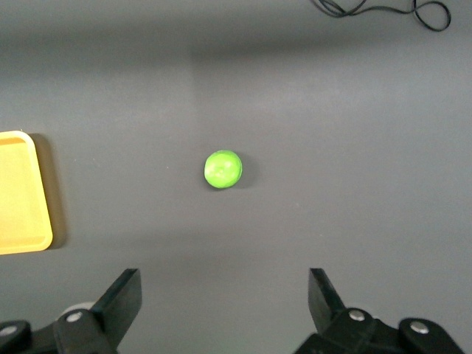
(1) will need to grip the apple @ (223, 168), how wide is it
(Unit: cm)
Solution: 7.6
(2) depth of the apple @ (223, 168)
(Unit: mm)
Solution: 545
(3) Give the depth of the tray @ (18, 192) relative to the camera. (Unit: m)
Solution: 0.647
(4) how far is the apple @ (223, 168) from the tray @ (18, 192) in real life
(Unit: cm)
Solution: 48.7
